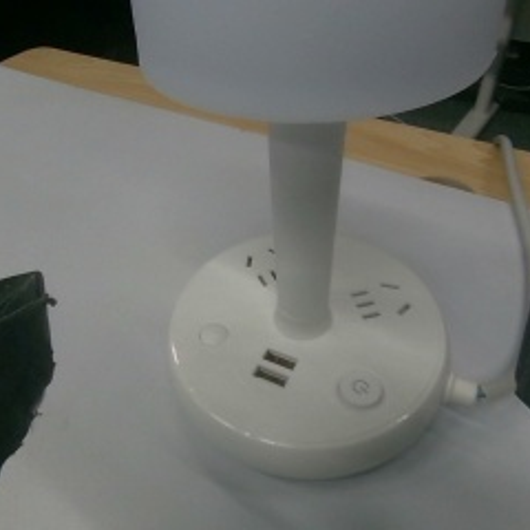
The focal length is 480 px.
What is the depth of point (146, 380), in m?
0.223
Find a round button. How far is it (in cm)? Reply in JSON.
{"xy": [358, 385], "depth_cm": 17.7}
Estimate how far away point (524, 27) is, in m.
1.612
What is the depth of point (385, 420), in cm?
16.8
